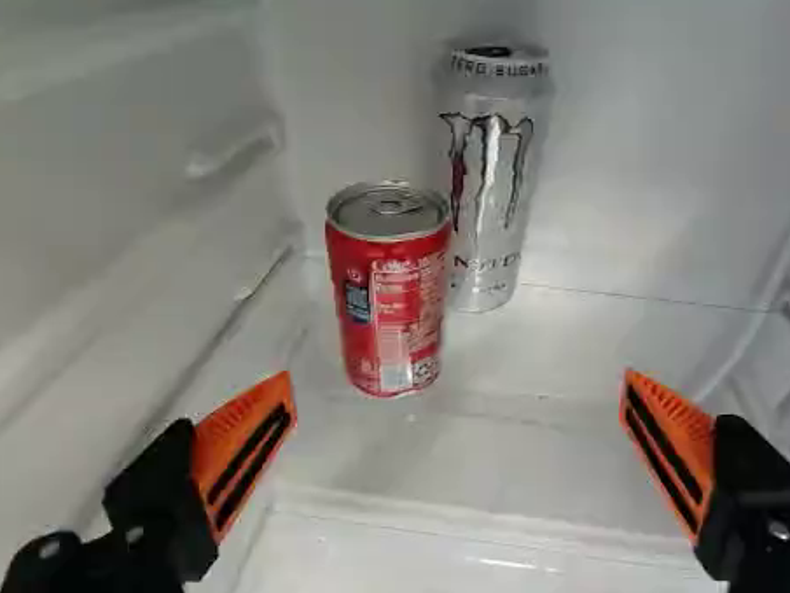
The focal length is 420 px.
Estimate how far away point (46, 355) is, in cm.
15.0
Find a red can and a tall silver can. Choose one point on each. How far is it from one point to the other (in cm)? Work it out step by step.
Red can: pixel (388, 230), depth ≈ 17.0 cm
Tall silver can: pixel (493, 88), depth ≈ 19.4 cm
Gap in the image plane ≈ 8.3 cm
Depth gap = 19.4 - 17.0 = 2.4 cm
Straight-line distance = √(gap in the image plane² + depth gap²) = √(8.3² + 2.4²) = 8.6 cm
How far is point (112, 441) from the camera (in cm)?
18.5
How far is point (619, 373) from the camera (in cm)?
38.6
